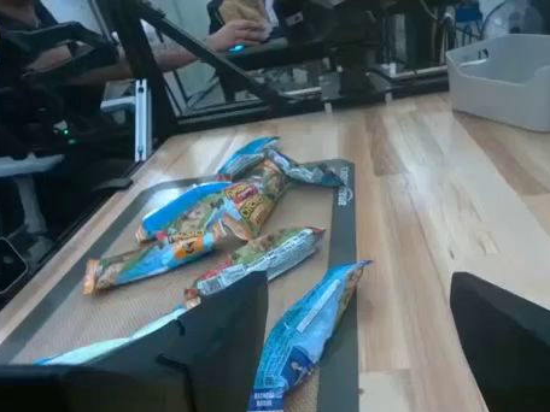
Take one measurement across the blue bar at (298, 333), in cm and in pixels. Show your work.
Real size ≈ 3.6 cm
Edges: (276, 321), (325, 347)
Apparent size = √((325 − 276)² + (347 − 321)²) = 55 px
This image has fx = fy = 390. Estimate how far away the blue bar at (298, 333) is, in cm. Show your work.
Distance from the camera = focal length × real size ÷ apparent size = 390 × 3.6 ÷ 55 = 25.5 cm
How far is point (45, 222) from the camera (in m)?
0.556
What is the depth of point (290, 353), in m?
0.238
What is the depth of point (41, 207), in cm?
59.6
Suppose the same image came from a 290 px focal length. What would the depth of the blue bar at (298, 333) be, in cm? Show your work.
Distance from the camera = focal length × real size ÷ apparent size = 290 × 3.6 ÷ 55 = 19.0 cm
